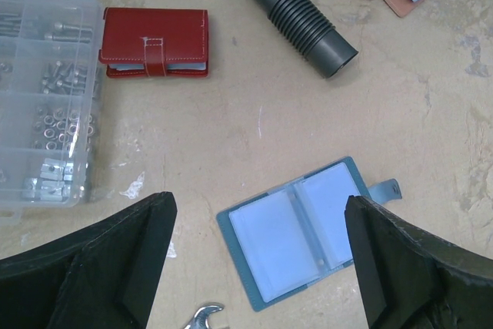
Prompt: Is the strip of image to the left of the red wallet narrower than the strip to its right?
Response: yes

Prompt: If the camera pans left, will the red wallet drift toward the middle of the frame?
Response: yes

